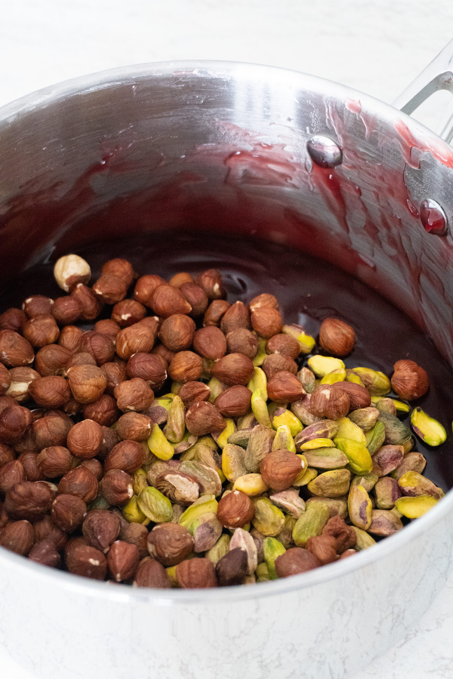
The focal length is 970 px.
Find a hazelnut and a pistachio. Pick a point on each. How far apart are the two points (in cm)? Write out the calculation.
Hazelnut: at (28, 500), depth ≈ 33.1 cm
Pistachio: at (415, 506), depth ≈ 34.0 cm
Gap across the image ≈ 13.3 cm
Depth gap = 34.0 - 33.1 = 0.9 cm
Straight-line distance = √(gap across the image² + depth gap²) = √(13.3² + 0.9²) = 13.3 cm
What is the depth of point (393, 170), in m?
0.367
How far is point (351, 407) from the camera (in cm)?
37.0
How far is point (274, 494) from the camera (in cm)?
34.5
